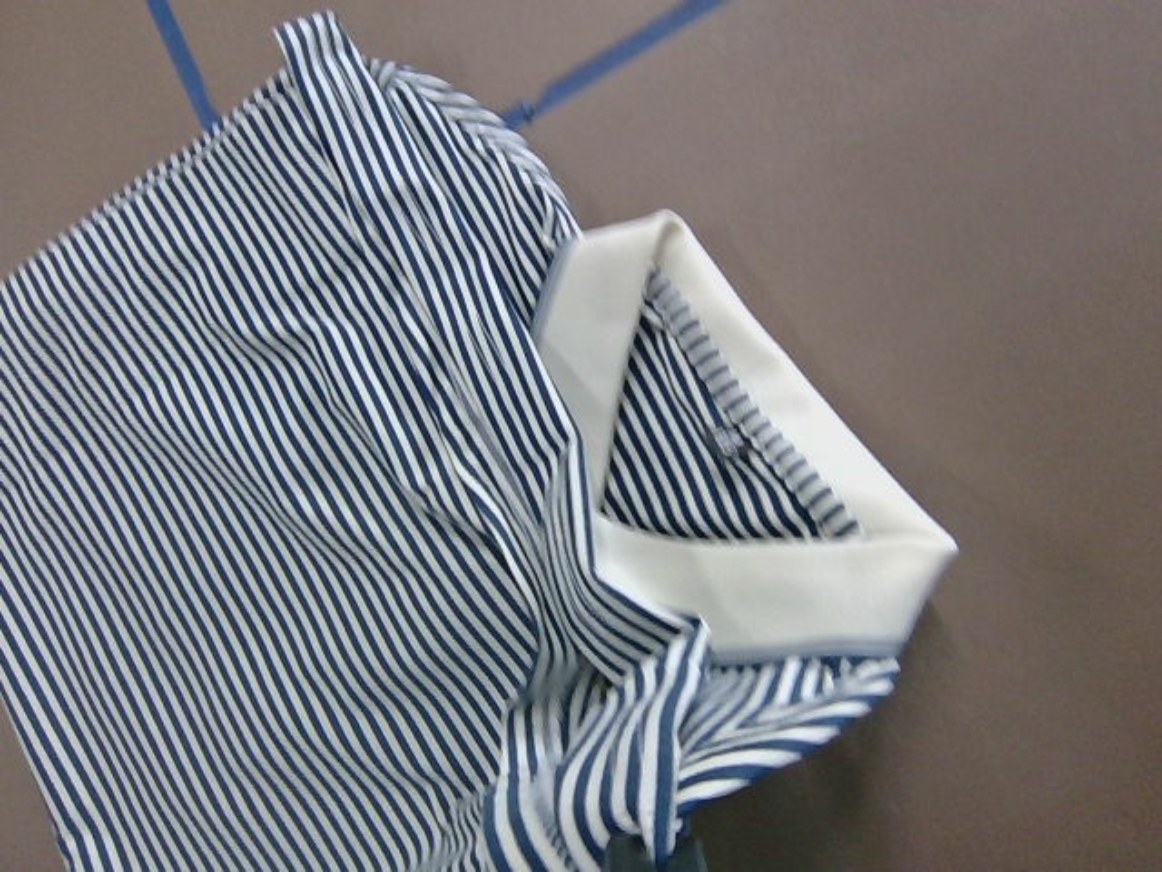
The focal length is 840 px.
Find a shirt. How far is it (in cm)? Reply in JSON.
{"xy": [438, 540], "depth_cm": 32.1}
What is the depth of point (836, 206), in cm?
31.8
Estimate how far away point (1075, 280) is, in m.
0.297
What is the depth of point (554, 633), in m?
0.306
